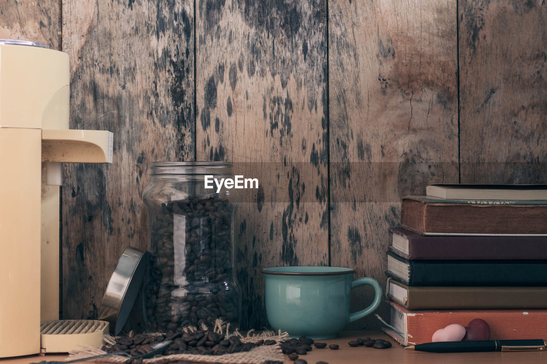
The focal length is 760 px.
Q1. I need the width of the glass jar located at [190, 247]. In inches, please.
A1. Around 3.5 inches across.

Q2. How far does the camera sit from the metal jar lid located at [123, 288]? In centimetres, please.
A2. Looks like 79.5 centimetres.

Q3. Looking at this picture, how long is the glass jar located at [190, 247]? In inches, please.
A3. I'd say 6.9 inches.

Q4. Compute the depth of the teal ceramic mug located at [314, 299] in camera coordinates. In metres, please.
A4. Estimated at 0.799 metres.

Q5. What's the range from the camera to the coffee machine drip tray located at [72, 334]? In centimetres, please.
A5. Maybe 75.3 centimetres.

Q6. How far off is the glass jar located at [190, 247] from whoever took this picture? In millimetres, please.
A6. It's roughly 814 millimetres from the lens.

